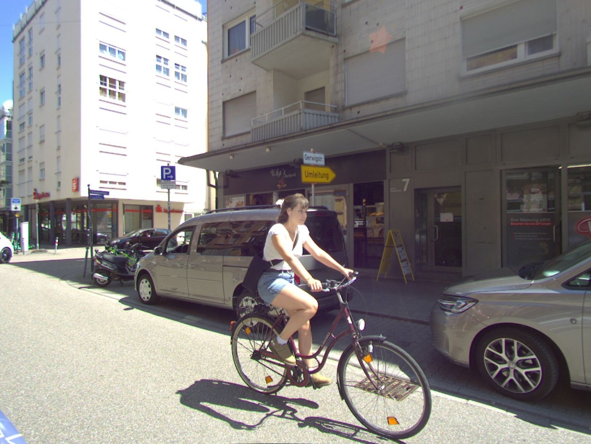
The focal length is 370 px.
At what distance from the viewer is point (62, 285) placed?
9683 millimetres

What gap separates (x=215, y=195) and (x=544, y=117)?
28.2 meters

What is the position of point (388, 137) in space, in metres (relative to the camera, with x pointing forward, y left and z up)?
(9.13, -2.27, 2.01)

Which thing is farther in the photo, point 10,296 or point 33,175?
point 33,175

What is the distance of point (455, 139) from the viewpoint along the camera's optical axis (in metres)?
8.80

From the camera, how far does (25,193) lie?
97.5 feet

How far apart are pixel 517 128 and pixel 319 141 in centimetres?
430

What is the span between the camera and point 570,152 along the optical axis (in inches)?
293

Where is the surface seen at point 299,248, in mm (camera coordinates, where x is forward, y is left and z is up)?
(3340, -28, -233)

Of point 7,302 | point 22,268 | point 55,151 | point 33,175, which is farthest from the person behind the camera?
point 33,175

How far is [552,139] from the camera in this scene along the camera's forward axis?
25.1 feet

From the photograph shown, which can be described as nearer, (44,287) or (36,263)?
(44,287)

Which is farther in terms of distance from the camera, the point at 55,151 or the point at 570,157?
the point at 55,151

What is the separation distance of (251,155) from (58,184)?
66.6ft

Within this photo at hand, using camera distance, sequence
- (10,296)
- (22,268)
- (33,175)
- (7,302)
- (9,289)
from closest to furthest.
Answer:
(7,302), (10,296), (9,289), (22,268), (33,175)

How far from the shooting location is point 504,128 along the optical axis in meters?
8.12

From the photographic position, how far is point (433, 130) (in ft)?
28.1

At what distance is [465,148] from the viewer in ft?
28.2

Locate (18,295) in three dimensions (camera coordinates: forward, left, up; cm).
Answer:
(808, 632, -161)

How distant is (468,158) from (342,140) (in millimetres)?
2943

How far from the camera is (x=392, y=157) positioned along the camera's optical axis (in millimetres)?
9714

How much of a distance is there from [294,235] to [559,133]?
701 centimetres

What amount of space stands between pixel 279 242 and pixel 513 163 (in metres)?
6.75
